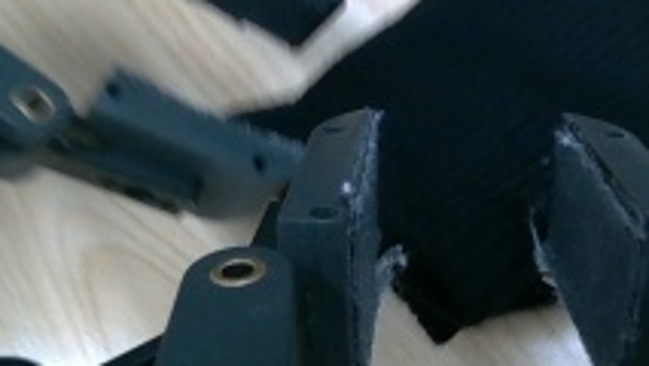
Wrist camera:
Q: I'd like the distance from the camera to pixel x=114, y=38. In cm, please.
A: Estimated at 20.4cm.
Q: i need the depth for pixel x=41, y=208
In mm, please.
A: Its depth is about 178mm.
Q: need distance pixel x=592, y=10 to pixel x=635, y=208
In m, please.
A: About 0.103m, straight-line.
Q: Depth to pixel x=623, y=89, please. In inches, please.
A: Estimated at 5.8in.
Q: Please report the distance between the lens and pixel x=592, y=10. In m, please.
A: 0.158m.
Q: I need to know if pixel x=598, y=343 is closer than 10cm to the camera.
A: yes
